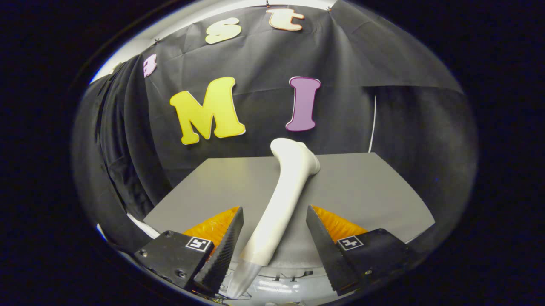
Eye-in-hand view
From this vantage point, how far off is the surface at (217, 237)? (in centimeters) Digits only.
7.9

How far is the surface at (215, 203) from where the picture was taken? (in centimeters) Digits only.
19.5

Please tell me whether the surface at (221, 120) or the surface at (356, 205) is farther from the camera.
surface at (221, 120)

